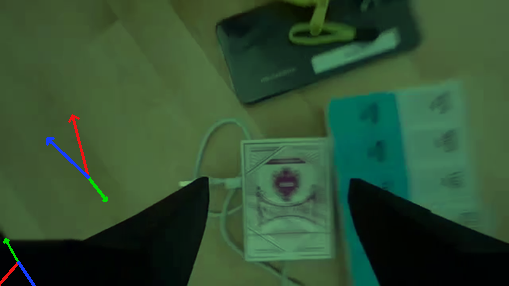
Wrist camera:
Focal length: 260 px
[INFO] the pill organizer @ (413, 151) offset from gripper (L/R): 11.4 centimeters right.
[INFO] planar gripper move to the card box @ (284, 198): 1.0 centimeters right and 4.9 centimeters down.
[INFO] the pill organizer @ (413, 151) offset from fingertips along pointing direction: 9.2 centimeters.
